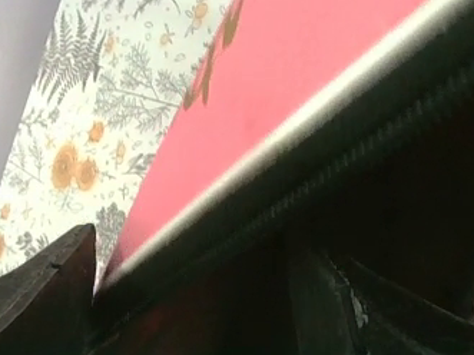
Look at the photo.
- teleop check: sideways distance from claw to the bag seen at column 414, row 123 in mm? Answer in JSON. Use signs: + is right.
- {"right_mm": 35}
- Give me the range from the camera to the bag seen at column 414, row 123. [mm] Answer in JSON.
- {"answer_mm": 86}
